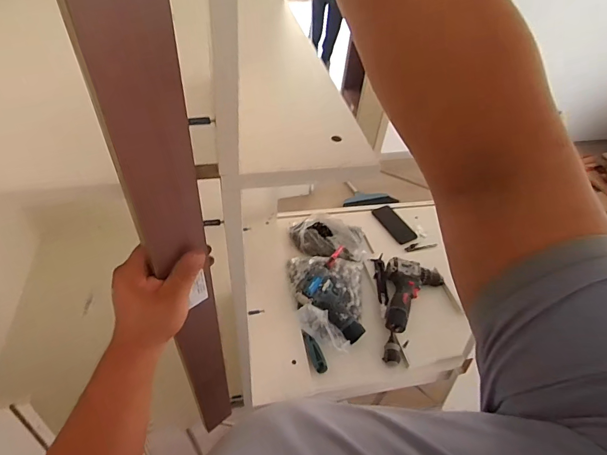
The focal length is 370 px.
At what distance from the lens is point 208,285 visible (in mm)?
459

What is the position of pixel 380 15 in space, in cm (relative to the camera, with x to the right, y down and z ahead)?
(4.8, -13.3, 23.3)

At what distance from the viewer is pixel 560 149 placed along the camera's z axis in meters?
0.25

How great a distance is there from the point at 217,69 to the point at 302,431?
354 millimetres

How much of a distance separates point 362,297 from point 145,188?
79.6 centimetres

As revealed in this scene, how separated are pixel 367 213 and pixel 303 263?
0.36m

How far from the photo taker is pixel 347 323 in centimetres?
94.5

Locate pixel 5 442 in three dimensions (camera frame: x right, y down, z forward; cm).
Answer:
(-83.5, 60.3, 104.0)

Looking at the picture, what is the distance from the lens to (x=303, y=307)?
94.5 centimetres

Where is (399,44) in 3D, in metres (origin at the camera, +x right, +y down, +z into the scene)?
(0.061, -0.116, 0.235)

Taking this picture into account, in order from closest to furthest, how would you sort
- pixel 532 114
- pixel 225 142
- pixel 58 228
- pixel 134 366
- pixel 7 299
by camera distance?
1. pixel 532 114
2. pixel 225 142
3. pixel 134 366
4. pixel 7 299
5. pixel 58 228

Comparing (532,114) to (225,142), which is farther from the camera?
(225,142)

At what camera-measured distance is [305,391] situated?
0.88 meters

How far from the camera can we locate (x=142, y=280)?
373 mm

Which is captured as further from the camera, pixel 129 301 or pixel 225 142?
pixel 129 301

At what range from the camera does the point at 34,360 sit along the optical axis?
92.8 cm

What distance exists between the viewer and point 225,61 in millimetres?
267

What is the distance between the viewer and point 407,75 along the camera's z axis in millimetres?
244

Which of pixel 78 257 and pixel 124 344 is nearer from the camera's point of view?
pixel 124 344

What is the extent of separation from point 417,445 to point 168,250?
27.4 centimetres

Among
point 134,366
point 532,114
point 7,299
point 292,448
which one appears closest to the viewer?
point 532,114

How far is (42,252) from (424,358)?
1.02 m

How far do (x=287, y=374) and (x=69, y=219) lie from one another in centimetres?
72.3
